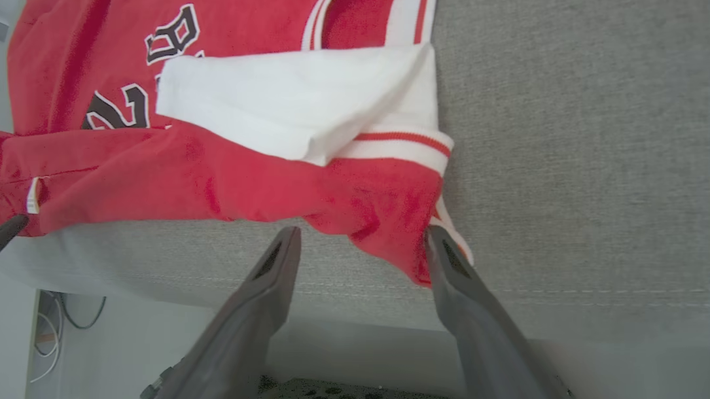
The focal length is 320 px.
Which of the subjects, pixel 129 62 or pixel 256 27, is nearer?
pixel 256 27

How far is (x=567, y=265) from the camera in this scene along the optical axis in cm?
12.7

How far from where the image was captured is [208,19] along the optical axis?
187 millimetres

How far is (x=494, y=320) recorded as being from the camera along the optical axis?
0.226ft

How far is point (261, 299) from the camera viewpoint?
0.257 ft

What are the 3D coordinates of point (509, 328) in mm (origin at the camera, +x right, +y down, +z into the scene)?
(33, 28, 67)

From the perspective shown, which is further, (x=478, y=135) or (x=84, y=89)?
(x=84, y=89)

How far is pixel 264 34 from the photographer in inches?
6.68

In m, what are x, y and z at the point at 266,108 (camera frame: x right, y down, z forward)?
(-0.039, -0.040, 0.143)

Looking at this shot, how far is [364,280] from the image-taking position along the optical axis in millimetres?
172

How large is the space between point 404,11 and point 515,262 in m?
0.122

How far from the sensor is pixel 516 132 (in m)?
0.129

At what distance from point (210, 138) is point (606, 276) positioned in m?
0.206

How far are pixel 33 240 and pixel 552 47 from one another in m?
0.465

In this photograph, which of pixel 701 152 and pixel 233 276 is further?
pixel 233 276

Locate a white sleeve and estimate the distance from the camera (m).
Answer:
[294,100], 0.139 m

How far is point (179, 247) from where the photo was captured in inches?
9.14

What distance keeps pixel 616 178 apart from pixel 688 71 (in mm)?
44
